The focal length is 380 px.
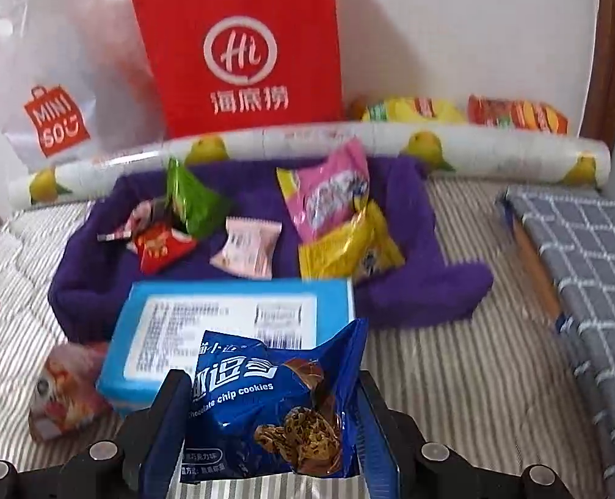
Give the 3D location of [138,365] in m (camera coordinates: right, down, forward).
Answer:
(-0.099, 0.068, 0.199)

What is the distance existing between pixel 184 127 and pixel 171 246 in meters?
0.201

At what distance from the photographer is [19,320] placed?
0.988ft

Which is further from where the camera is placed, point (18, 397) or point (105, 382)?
point (18, 397)

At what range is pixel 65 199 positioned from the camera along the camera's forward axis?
17.33 inches

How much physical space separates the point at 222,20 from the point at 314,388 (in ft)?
1.312

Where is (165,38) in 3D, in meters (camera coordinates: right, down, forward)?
(-0.156, -0.250, 0.364)

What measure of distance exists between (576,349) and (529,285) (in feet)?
0.275

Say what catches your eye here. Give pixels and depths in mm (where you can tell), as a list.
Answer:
- blue chocolate chip cookie packet [275,405]: 95 mm
- blue-edged box [229,325]
- panda-print packet [64,399]: 194 mm
- red paper bag [244,46]: 377 mm
- pale pink wrapped sweet [247,247]: 324 mm
- lemon-print roll [323,143]: 408 mm

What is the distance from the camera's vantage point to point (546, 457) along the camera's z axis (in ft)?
0.623

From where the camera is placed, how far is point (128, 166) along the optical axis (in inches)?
16.34

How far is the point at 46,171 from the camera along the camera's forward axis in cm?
42.2

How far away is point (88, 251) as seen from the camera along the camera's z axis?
0.319m

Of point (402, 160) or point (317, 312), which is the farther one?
point (402, 160)

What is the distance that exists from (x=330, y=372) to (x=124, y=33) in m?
0.502

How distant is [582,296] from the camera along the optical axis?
0.805 feet

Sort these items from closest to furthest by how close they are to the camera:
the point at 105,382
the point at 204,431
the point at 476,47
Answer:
the point at 204,431
the point at 105,382
the point at 476,47

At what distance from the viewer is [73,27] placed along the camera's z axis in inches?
12.58
